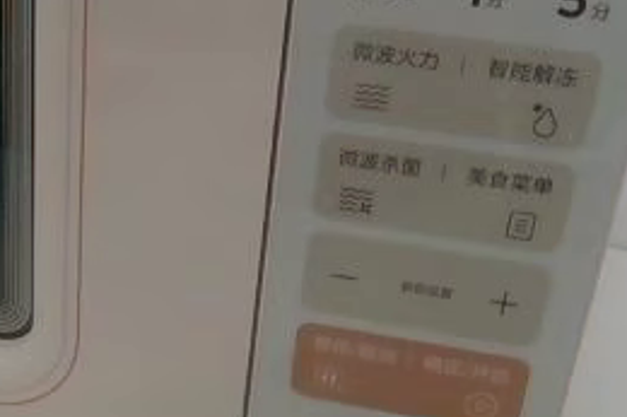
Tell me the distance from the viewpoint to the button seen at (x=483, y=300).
About 23.5cm.
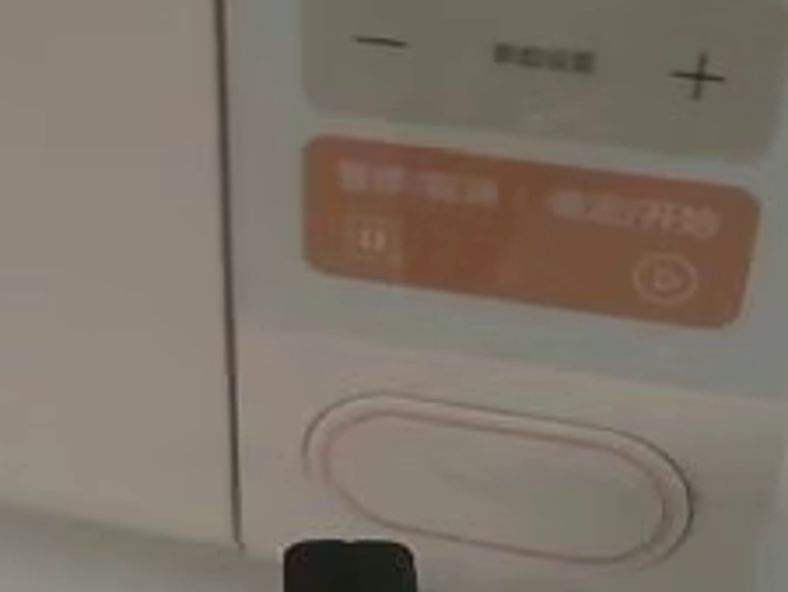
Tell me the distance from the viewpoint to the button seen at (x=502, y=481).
About 20.8cm.
